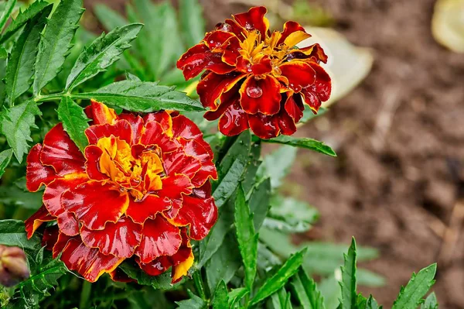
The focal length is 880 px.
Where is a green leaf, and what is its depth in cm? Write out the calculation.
Location: (142, 97)
Endpoints: (73, 94), (203, 107)
Span in pixels = √((203 - 73)² + (107 - 94)²) = 131 px
Actual span ≈ 3.5 cm
Depth = focal length · actual span / span in pixels = 880 · 3.5 / 131 = 23.5 cm
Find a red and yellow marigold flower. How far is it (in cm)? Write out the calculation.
Location: (124, 193)
Endpoints: (25, 222), (216, 177)
Span in pixels = √((216 - 25)² + (222 - 177)²) = 196 px
Actual span ≈ 5.0 cm
Depth = focal length · actual span / span in pixels = 880 · 5.0 / 196 = 22.4 cm
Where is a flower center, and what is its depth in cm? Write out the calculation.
Location: (131, 166)
Endpoints: (97, 143), (161, 187)
Span in pixels = √((161 - 97)² + (187 - 143)²) = 78 px
Actual span ≈ 2.0 cm
Depth = focal length · actual span / span in pixels = 880 · 2.0 / 78 = 22.6 cm
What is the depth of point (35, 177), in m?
0.23
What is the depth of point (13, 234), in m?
0.23
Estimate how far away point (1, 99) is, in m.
0.26
